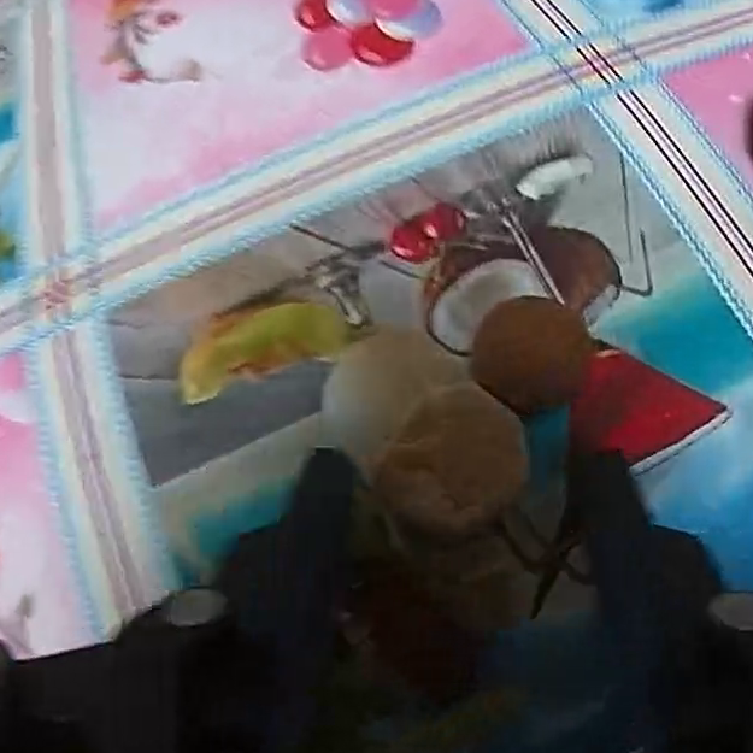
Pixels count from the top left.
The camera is 13.1 cm above the table.
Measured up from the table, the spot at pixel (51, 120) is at 0.0 cm.
